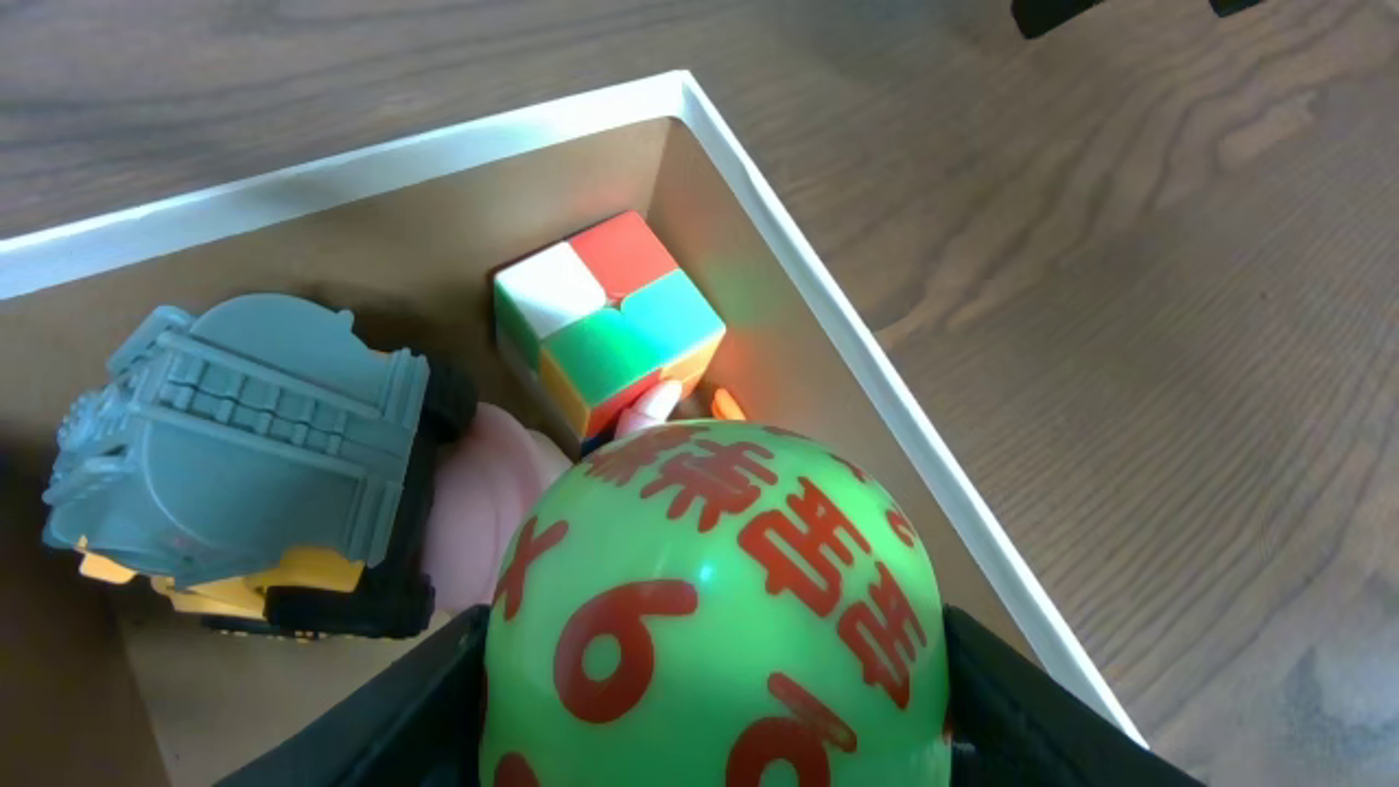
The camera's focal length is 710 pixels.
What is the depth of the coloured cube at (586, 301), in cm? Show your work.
True span ≈ 5.1 cm
Opposite edges: (547, 247), (649, 386)
Span in the image = √((649 - 547)² + (386 - 247)²) = 172 px
Distance from the camera = focal length · true span / span in the image = 710 · 5.1 / 172 = 21.1 cm
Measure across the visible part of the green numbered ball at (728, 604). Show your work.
True span ≈ 5.3 cm
Opposite edges: (495, 604), (938, 604)
Span in the image = 938 - 495 = 443 px
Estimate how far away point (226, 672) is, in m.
0.193
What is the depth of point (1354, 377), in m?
0.343
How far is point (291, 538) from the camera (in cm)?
12.5
